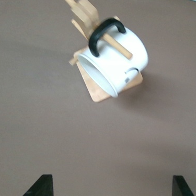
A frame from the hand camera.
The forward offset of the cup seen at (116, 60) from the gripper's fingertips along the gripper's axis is 15.8 centimeters.
